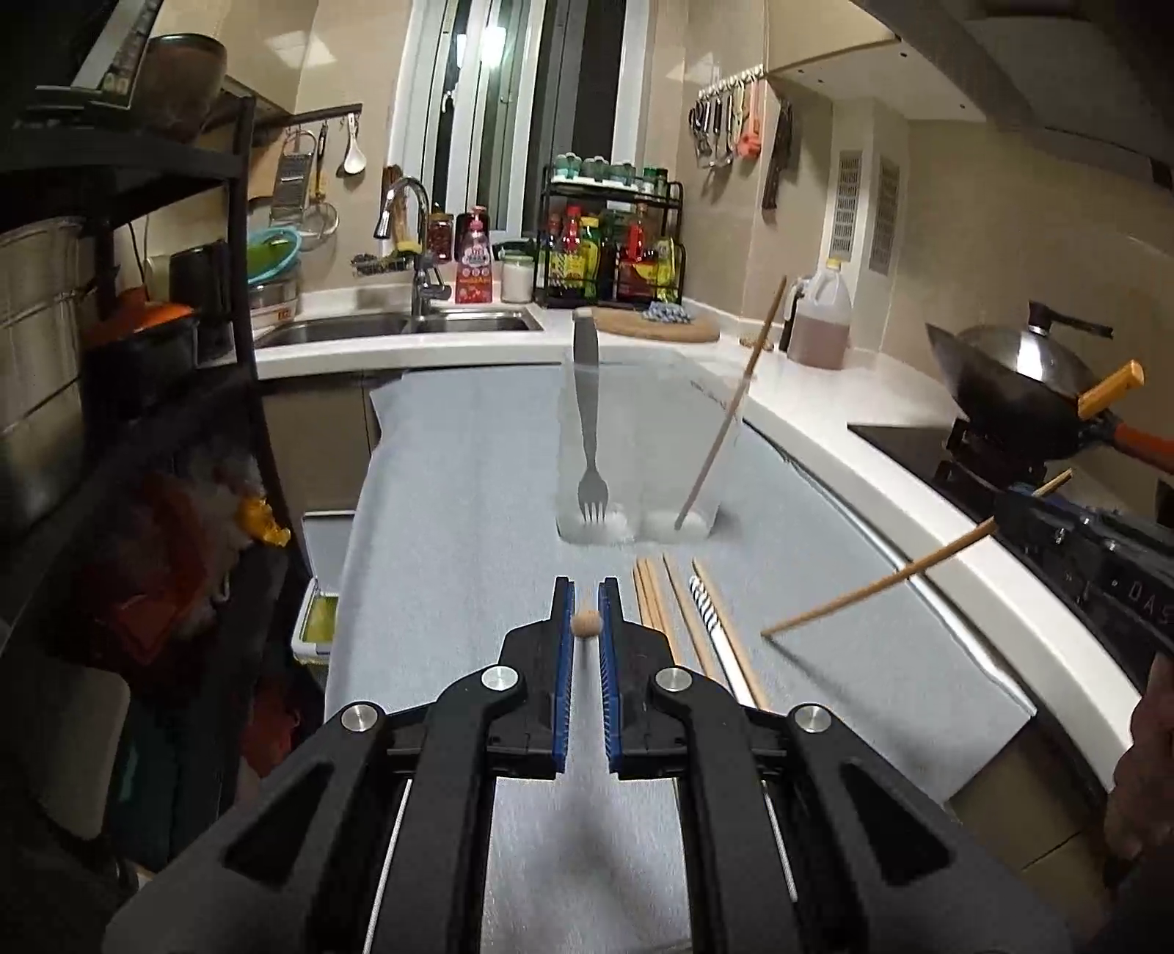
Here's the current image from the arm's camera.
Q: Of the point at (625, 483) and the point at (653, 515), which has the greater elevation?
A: point at (625, 483)
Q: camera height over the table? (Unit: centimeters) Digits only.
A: 24.0
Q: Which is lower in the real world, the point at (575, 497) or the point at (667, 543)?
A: point at (667, 543)
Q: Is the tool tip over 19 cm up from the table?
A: No
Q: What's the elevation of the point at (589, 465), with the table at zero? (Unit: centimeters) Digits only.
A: 6.9
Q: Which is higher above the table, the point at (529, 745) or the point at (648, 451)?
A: point at (529, 745)
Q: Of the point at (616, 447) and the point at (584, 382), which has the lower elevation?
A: point at (616, 447)
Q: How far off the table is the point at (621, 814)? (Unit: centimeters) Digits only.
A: 0.0
